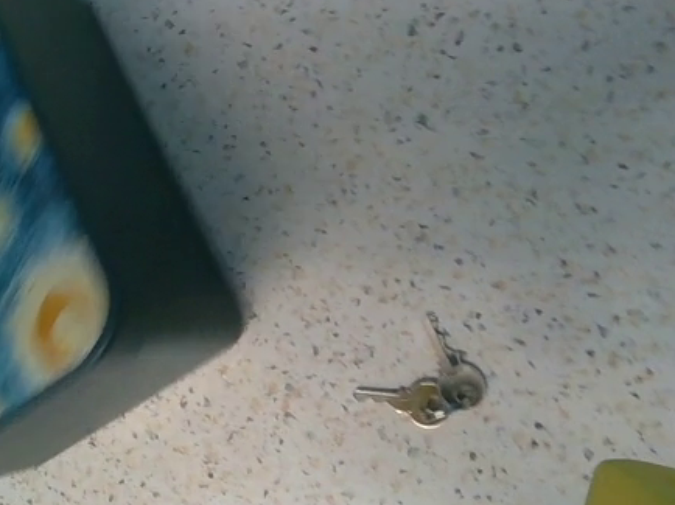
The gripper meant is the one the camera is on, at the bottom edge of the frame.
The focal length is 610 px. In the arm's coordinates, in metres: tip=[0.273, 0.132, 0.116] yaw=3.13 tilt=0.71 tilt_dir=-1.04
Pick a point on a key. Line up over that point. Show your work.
Key: at (430, 393)
Spot straight below the gripper: (420, 415)
Gap right in the image ≈ 0.004 m
Gap up in the image ≈ 0.007 m
Image right, in the arm's axes = (cos(yaw), sin(yaw)) = (cos(3.13), sin(3.13)) = (-1.000, 0.012)
Image up, in the arm's axes = (-sin(yaw), cos(yaw)) = (-0.012, -1.000)
Move = gap right × image right + gap up × image up = 0.004 × (-1.000, 0.012) + 0.007 × (-0.012, -1.000) = (-0.004, -0.007) m
Target = tip + move = (0.273, 0.132) + (-0.004, -0.007) = (0.269, 0.125) m
Length of the move = √((-0.004)² + (-0.007)²) = 0.008 m
Lined up to begin with (within 0.02 m)? 0.008 < 0.02, so yes
